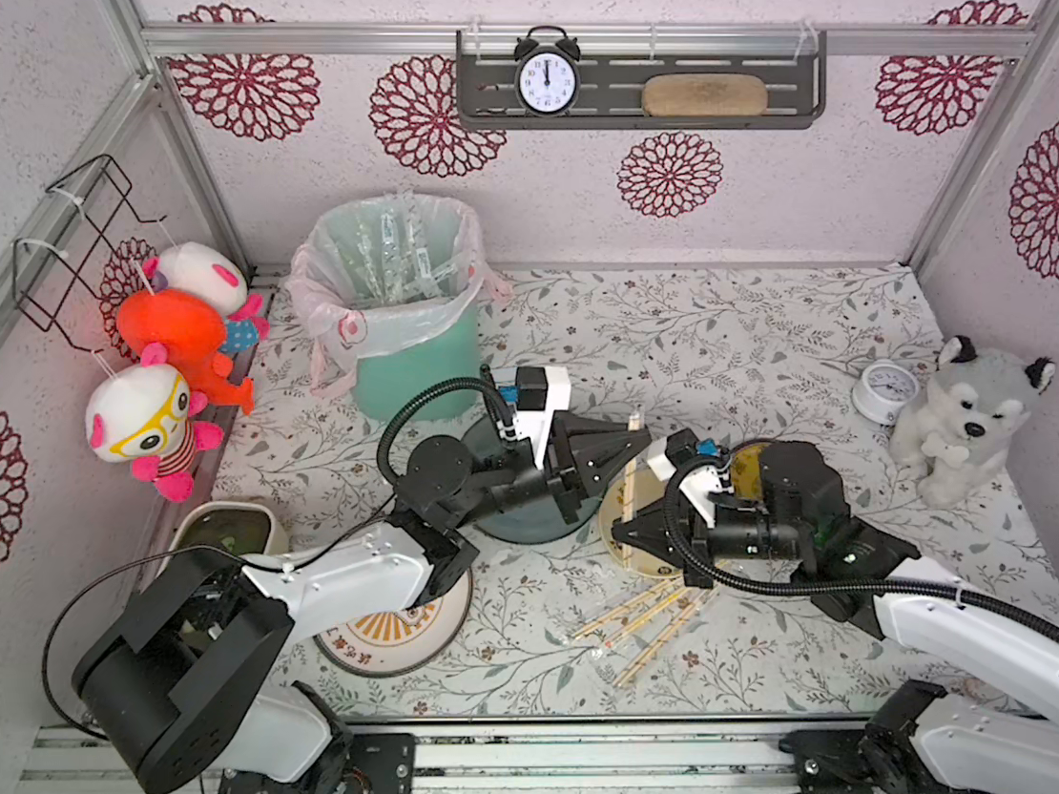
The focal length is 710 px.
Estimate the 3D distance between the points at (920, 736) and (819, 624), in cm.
22.4
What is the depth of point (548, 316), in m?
1.171
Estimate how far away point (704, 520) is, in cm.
67.2
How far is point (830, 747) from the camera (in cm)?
77.3
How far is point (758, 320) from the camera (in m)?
1.172
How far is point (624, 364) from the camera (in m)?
1.114
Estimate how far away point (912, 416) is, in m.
0.962
